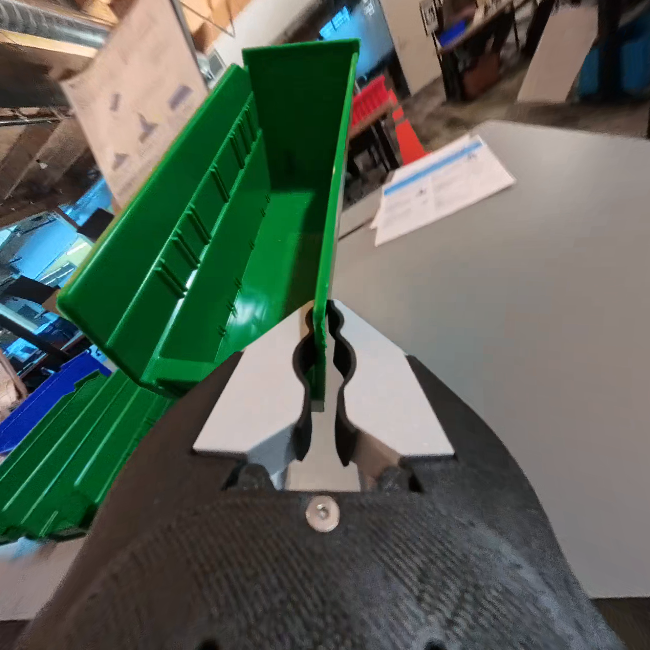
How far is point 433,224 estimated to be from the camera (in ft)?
1.431

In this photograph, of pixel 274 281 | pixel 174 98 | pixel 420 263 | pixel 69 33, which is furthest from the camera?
pixel 69 33

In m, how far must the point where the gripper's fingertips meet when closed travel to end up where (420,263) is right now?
0.276

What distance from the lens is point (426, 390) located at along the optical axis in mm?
80

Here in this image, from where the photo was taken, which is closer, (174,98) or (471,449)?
(471,449)

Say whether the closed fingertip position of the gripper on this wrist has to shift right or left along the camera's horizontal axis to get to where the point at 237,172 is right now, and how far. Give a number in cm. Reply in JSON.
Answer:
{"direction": "left", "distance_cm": 7.8}

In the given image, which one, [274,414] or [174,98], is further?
[174,98]

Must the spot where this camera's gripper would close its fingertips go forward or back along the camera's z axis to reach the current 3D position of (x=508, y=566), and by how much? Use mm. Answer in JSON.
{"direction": "back", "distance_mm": 109}

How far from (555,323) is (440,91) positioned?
20.848 ft

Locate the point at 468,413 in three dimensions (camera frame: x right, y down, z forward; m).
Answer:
(0.039, 0.024, 0.074)

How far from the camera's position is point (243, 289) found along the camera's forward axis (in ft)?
0.780

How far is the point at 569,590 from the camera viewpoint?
1.74 inches

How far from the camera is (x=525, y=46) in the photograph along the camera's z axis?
3.245 m

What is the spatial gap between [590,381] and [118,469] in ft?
1.448

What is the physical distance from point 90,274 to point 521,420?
0.896 ft

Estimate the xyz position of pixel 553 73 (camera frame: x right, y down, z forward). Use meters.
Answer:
(1.506, -1.658, 1.796)

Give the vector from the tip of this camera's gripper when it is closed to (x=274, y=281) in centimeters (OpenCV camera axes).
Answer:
(-4.5, -2.4, 8.8)

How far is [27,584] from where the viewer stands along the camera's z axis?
1.239 ft

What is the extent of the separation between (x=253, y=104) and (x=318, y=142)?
0.071 meters

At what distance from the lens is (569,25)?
1634 mm

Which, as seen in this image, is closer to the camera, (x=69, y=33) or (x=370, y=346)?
(x=370, y=346)

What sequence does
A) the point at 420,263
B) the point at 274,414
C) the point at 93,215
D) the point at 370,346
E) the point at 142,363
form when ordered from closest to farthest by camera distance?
the point at 274,414 → the point at 370,346 → the point at 142,363 → the point at 420,263 → the point at 93,215

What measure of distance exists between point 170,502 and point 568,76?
2.876 meters

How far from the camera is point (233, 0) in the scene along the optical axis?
16.344 ft

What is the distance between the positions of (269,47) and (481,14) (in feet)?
14.900

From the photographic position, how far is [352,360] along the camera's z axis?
0.093 metres

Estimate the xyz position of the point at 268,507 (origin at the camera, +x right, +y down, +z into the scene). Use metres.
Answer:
(-0.010, 0.034, 0.051)
